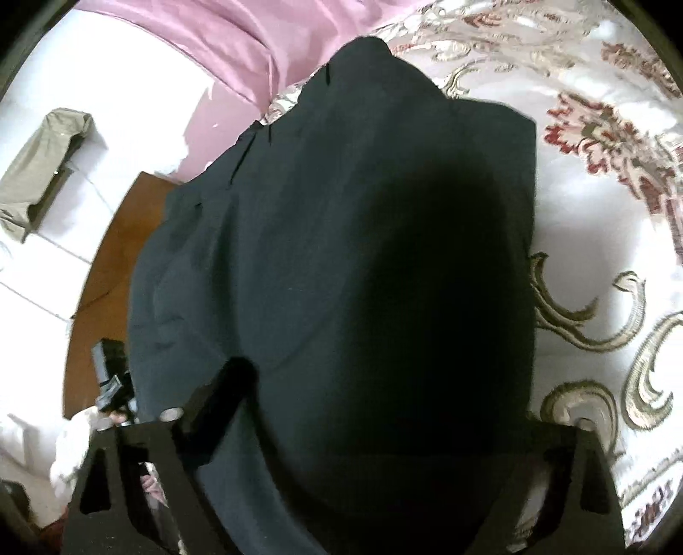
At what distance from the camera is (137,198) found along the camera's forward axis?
43.78 inches

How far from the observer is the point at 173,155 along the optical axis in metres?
1.15

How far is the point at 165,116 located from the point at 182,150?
0.842ft

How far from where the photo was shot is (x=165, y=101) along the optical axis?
0.81 meters

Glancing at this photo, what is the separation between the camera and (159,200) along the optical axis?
1.22 metres

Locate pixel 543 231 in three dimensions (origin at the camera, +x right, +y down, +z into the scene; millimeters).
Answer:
(170, -51, 173)

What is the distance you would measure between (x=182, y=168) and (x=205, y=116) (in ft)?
1.48

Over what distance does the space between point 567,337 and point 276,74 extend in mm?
1118

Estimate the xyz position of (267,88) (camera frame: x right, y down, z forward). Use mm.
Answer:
(-291, -784, 766)

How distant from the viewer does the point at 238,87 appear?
0.69 metres

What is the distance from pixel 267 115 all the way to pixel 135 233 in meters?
1.02

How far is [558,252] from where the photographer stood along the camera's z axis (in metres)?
0.16

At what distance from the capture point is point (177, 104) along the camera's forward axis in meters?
0.84

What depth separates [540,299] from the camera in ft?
0.53

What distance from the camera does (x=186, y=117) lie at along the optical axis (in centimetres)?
93.0

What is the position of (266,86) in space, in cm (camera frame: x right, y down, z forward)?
(-29.5, -78.5, 75.8)
